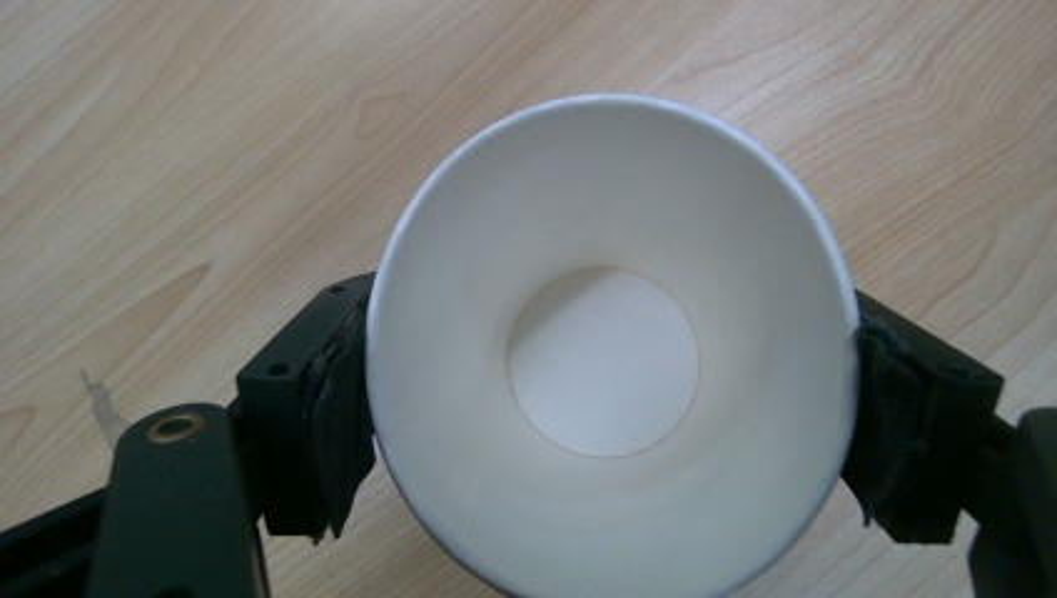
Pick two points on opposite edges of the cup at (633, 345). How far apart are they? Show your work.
True size ≈ 7.2 cm
Endpoints: (367, 345), (851, 345)
Size in pixels = 851 - 367 = 484 px
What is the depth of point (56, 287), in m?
0.177
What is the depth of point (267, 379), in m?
0.067
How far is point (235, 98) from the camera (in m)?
0.183
